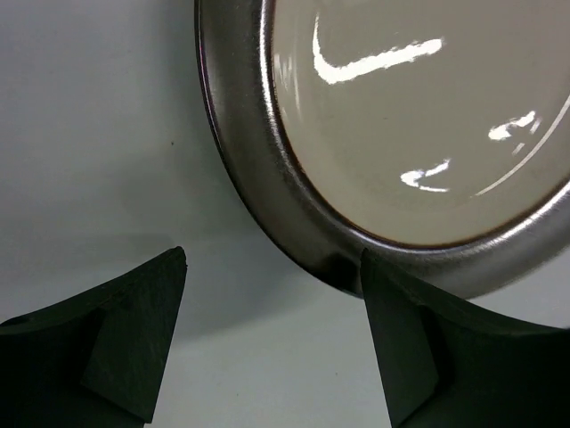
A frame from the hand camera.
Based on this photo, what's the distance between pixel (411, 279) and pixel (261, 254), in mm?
81 millimetres

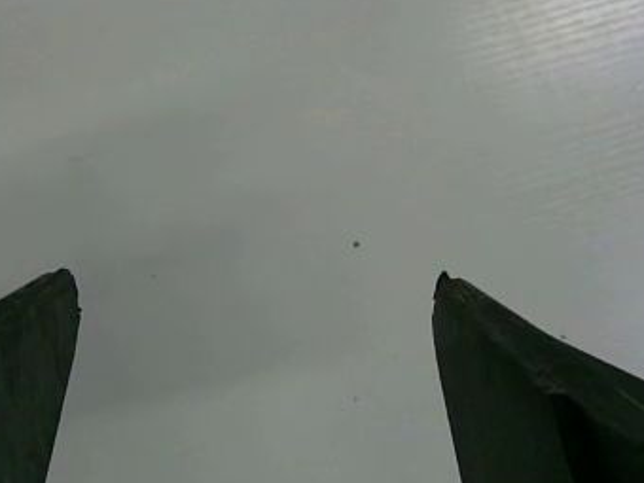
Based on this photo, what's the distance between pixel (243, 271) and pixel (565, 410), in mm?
290 millimetres

